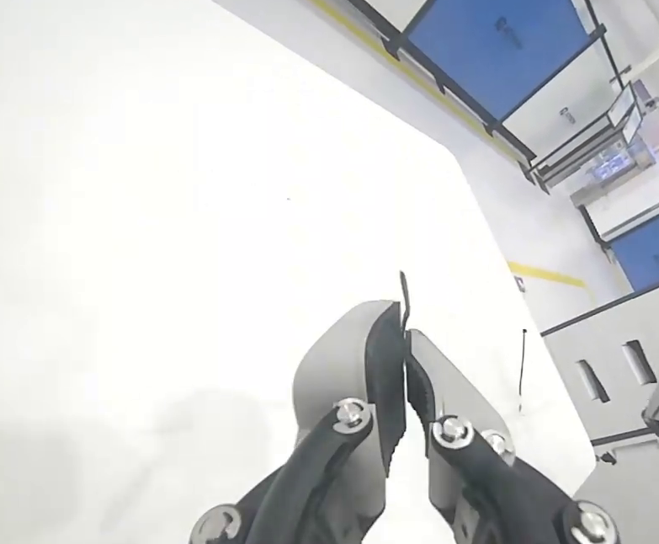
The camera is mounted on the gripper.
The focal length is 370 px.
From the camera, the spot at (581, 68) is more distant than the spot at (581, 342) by 136.9 centimetres.
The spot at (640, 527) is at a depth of 83.4 centimetres.
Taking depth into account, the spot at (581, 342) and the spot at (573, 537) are 117.1 centimetres apart.
